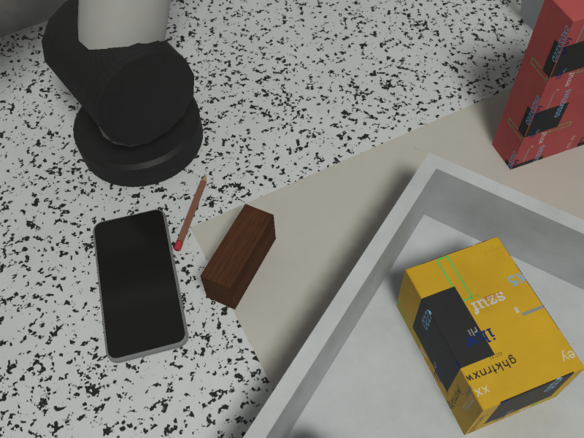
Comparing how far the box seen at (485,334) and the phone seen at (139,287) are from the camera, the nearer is the box.
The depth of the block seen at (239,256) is 0.54 m.
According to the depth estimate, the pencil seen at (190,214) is 0.61 m from the camera.
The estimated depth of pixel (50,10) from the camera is 0.77 m.
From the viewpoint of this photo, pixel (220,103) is 0.70 m away.
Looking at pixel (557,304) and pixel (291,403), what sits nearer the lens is pixel (291,403).
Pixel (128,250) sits 0.59 m from the camera.
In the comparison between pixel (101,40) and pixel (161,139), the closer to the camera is pixel (101,40).
